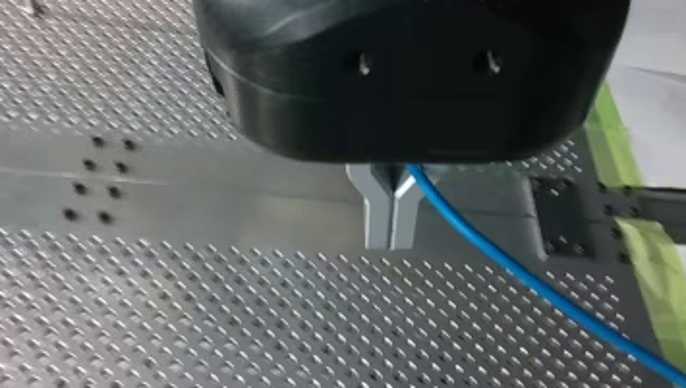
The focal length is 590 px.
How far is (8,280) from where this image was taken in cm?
48.8

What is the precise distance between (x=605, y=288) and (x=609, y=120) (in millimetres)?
241

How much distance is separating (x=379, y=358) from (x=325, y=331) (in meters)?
0.052

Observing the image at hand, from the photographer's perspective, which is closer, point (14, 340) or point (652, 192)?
point (14, 340)

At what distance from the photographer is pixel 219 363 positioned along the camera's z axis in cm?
46.8

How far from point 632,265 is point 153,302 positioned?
45.3cm

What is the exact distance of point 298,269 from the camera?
1.735 ft

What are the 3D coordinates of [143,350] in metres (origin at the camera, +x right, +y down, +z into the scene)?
(-0.158, 0.125, 0.467)

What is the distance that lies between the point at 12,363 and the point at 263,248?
21.6 centimetres

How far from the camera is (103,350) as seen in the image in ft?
1.517

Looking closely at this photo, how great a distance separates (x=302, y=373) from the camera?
1.558ft

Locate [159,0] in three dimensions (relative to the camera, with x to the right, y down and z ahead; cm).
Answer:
(-22.8, -24.0, 73.8)

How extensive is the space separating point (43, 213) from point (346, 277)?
279 millimetres

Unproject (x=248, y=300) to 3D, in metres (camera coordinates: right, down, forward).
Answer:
(-0.082, 0.092, 0.504)

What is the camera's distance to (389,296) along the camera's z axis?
0.524 m

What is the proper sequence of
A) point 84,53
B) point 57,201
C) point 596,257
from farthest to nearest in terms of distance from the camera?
point 84,53 > point 596,257 > point 57,201

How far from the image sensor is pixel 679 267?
579 millimetres

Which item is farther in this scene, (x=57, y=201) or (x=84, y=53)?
(x=84, y=53)

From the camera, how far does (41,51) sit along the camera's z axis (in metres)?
0.658

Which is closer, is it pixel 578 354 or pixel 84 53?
pixel 578 354

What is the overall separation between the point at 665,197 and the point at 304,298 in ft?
1.395

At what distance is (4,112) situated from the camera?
59.8 centimetres

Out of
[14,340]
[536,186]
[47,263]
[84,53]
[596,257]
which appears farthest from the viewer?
[84,53]
